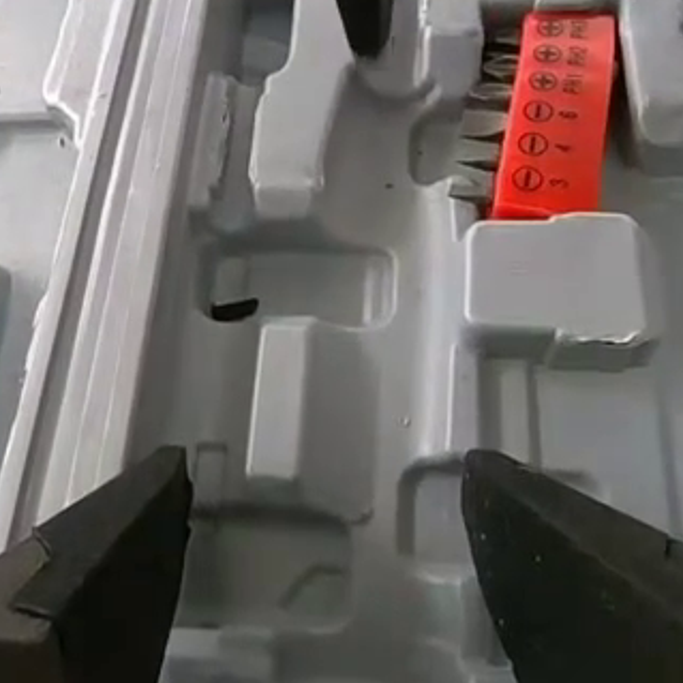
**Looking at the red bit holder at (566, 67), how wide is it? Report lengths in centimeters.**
Looks like 1.6 cm.

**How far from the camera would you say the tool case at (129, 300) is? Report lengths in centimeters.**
Estimated at 11.0 cm.

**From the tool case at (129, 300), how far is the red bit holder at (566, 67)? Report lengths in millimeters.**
It comes to 87 mm.

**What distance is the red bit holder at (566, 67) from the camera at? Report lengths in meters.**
The camera is 0.122 m from the red bit holder at (566, 67).

